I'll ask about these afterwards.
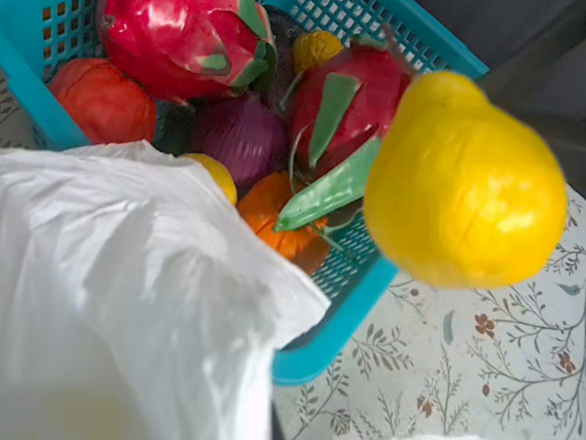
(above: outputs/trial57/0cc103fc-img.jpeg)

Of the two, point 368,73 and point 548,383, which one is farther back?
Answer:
point 548,383
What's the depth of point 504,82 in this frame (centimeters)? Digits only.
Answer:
18.7
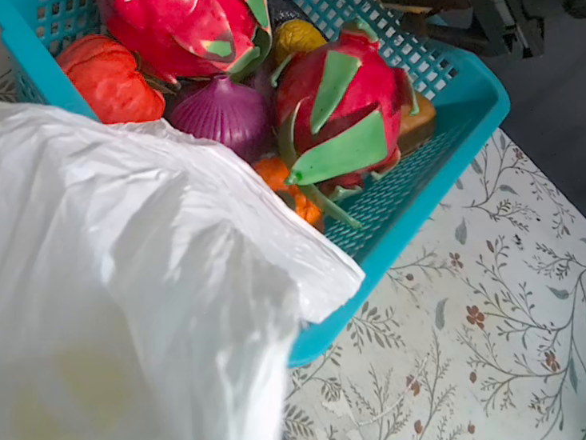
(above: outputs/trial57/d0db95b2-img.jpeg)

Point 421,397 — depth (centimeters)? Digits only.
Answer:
41.0
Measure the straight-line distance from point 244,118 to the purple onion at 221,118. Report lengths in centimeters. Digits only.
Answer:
1.6
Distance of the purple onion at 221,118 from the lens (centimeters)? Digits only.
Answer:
35.1
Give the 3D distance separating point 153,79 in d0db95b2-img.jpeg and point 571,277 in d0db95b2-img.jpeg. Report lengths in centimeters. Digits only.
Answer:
45.5
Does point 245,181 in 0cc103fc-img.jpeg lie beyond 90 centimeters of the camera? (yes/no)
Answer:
no
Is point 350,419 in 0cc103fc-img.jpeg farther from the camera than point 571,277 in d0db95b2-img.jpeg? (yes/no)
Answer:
no
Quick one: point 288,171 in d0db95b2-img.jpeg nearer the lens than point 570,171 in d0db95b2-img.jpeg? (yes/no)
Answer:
yes
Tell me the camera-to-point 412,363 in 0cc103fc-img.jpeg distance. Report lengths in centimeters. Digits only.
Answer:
42.2
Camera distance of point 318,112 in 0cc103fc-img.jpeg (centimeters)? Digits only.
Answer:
35.2
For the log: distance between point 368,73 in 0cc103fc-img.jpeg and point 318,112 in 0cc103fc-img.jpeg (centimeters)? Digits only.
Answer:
4.3
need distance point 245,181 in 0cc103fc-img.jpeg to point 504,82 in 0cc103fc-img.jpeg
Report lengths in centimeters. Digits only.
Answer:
22.0
